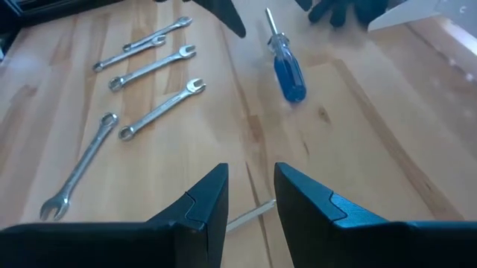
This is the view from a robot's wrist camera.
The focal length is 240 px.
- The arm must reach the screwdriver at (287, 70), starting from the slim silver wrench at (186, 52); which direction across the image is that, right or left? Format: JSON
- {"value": "right"}
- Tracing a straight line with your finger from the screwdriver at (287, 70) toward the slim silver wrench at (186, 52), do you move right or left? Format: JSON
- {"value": "left"}
